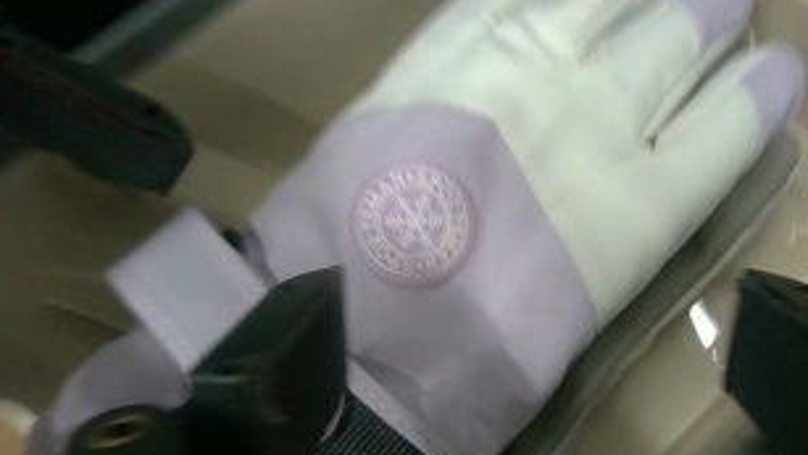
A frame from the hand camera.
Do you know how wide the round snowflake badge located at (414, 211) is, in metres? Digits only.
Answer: 0.028
